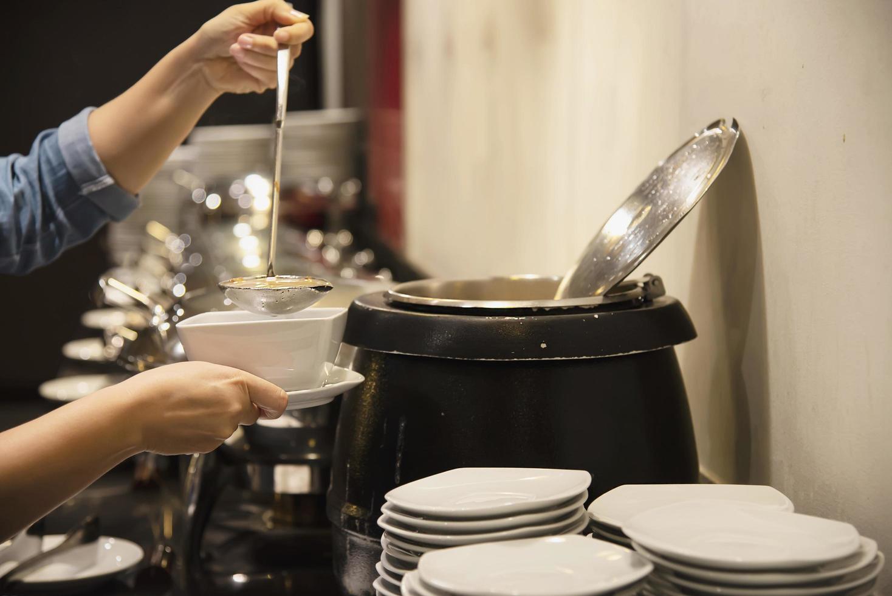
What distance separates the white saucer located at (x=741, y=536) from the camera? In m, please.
approx. 1.051 metres

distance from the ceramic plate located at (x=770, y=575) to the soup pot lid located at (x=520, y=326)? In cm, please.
approx. 32.1 centimetres

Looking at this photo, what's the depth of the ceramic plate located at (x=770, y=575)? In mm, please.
approx. 1001 millimetres

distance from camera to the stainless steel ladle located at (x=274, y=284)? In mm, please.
approx. 1243 millimetres

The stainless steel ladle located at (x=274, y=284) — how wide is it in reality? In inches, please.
approx. 3.7 inches

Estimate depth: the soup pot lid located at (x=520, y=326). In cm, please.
approx. 122.0 centimetres

